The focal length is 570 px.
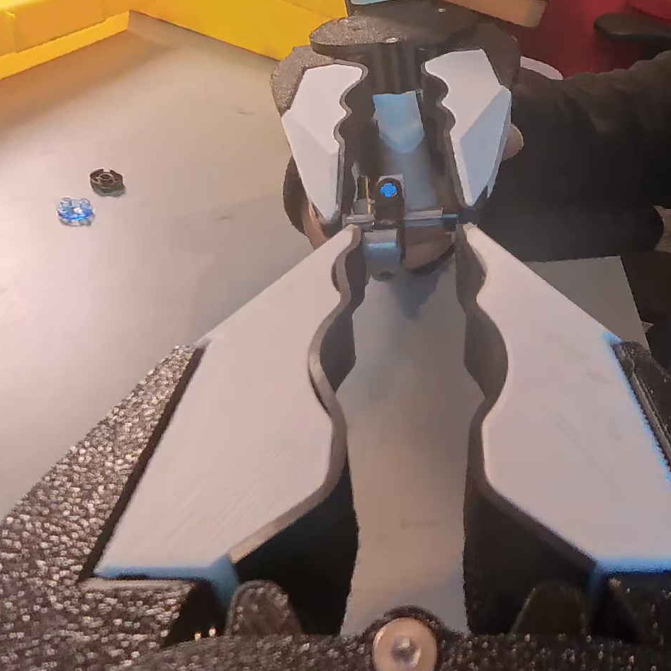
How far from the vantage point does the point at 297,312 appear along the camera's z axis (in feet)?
0.344

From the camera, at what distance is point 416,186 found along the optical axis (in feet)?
0.788

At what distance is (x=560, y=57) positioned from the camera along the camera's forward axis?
0.944m

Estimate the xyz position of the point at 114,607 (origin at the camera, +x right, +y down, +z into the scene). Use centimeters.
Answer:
(-2.2, 2.8, 6.6)

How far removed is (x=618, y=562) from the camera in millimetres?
62

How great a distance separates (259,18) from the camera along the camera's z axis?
0.454m

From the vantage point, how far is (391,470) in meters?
0.235

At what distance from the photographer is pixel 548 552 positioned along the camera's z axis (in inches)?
2.58

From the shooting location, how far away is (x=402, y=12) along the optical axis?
0.813 feet

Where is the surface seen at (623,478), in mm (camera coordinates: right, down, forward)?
(38, 18, 70)

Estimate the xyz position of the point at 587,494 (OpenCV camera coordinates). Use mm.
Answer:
(32, 20, 69)

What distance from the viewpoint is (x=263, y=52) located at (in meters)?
0.477
